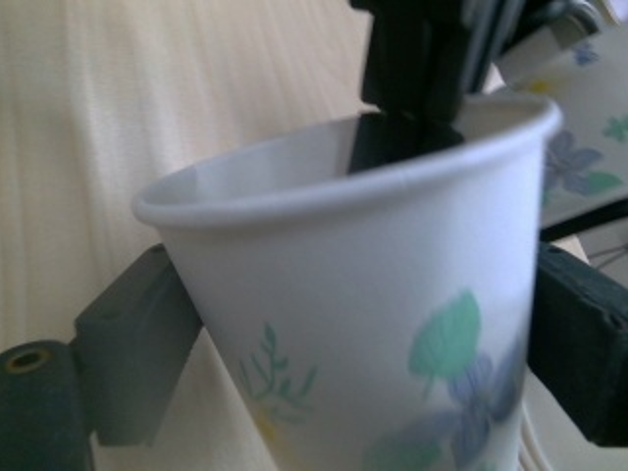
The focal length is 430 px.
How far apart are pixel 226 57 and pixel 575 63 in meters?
0.157

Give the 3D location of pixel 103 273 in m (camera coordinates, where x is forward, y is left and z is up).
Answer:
(0.139, 0.069, -0.013)

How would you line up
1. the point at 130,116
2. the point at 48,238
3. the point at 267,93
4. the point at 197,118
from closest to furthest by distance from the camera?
the point at 48,238 → the point at 130,116 → the point at 197,118 → the point at 267,93

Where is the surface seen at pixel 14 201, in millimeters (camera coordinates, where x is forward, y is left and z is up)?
(131, 92, 11)

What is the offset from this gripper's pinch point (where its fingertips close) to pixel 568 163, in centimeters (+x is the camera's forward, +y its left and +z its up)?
(3.6, -8.0, 3.1)

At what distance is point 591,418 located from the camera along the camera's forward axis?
0.068 m

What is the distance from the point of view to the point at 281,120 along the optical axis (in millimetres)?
228

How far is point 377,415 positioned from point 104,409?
1.64 inches

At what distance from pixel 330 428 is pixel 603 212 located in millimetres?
116

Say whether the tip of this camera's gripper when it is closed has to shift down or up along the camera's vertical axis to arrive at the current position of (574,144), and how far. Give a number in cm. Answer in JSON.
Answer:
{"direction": "up", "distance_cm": 3.8}

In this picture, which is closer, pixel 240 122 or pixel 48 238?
pixel 48 238

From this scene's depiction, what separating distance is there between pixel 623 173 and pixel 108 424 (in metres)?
0.167

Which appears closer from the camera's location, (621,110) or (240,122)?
(621,110)

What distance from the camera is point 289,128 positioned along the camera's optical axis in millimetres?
230

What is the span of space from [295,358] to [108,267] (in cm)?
10.2

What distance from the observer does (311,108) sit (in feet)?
0.818

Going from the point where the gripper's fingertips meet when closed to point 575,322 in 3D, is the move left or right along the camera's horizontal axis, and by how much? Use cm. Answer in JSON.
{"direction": "right", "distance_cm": 3.5}

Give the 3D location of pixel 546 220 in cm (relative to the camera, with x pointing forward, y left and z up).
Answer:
(16.4, -9.0, 0.6)

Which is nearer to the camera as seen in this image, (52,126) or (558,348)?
(558,348)

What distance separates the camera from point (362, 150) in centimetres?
8.7

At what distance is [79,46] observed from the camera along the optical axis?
0.167m

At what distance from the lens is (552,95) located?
0.149 m

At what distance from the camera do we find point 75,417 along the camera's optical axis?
0.168ft

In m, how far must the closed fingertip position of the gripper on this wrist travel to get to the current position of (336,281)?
0.058

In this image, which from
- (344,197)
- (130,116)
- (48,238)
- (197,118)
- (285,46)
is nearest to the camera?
(344,197)

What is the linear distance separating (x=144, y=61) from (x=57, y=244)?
93 millimetres

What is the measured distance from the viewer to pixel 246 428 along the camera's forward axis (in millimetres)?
149
